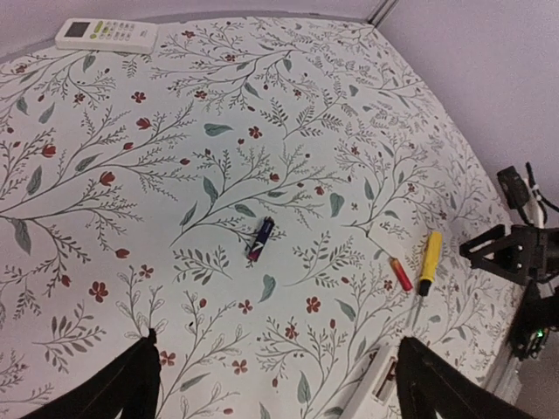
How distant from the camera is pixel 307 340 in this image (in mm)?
263

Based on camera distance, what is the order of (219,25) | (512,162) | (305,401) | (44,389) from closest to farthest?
(44,389)
(305,401)
(219,25)
(512,162)

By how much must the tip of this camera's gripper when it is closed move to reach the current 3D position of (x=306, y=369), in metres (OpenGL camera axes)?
(0.027, -0.102, -0.156)

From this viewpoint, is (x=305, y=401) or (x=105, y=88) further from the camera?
(x=105, y=88)

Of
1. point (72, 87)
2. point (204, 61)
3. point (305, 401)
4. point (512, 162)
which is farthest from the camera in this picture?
point (512, 162)

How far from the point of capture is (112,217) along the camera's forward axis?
239 mm

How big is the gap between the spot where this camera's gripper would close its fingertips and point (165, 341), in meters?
0.17

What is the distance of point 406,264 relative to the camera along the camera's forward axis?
34.8 centimetres

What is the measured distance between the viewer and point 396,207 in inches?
14.98

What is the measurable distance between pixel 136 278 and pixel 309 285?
0.16 m

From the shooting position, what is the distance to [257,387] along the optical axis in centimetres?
22.8

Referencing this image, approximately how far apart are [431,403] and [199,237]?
23.1 centimetres

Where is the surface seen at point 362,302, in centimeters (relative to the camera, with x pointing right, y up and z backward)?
(9.3, -10.5, -30.2)

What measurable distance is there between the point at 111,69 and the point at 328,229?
32.2cm

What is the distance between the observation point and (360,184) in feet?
1.21

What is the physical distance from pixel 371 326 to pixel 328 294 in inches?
2.54

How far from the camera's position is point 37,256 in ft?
0.65

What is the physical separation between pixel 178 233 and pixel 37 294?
0.14 m

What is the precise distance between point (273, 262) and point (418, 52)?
66.4 centimetres

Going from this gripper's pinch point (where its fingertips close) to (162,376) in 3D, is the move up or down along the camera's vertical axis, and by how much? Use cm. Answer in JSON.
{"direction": "down", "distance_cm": 8.7}

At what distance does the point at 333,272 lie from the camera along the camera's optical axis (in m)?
0.30

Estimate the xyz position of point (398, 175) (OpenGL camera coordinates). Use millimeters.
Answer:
(178, 45, -410)

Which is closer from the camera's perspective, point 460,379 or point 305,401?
point 460,379

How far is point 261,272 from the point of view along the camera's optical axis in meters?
0.27

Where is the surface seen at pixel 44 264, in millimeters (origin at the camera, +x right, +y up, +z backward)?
(-199, -50, -198)

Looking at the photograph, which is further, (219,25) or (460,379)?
(219,25)

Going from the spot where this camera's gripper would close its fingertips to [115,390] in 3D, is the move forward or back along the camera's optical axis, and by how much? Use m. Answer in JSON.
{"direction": "back", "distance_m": 0.031}
